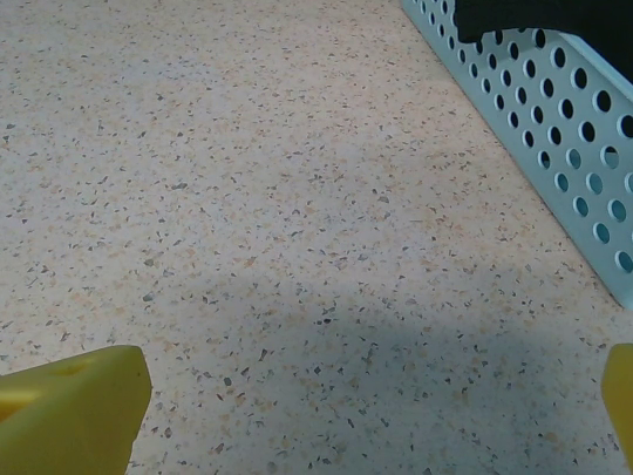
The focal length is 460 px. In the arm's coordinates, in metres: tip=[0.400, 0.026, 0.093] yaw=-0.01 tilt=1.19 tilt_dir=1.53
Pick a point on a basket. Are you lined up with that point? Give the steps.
Basket: at (577, 147)
Going straight down, the gripper lands at: (357, 462)
Gap right in the image ≈ 0.089 m
Gap up in the image ≈ 0.108 m
Image right, in the arm's axes = (cos(yaw), sin(yaw)) = (cos(-0.01), sin(-0.01)) = (1.000, -0.010)
Image up, in the arm's axes = (-sin(yaw), cos(yaw)) = (0.010, 1.000)
Move = gap right · image right + gap up · image up = 0.089 · (1.000, -0.010) + 0.108 · (0.010, 1.000) = (0.090, 0.107) m
Goal = tip + move = (0.400, 0.026) + (0.090, 0.107) = (0.490, 0.133) m
Length of the move = √(0.090² + 0.107²) = 0.140 m
Lined up (within 0.02 m)? 0.140 ≥ 0.02, so no
